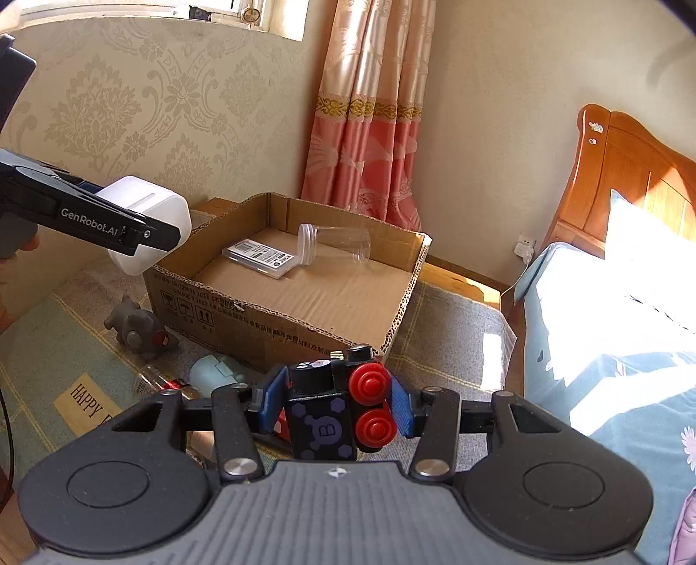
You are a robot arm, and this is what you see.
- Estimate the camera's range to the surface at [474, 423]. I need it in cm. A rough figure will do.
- About 9 centimetres
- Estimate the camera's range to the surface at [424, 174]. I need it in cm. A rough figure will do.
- About 133 centimetres
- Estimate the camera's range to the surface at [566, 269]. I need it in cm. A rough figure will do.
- About 90 centimetres
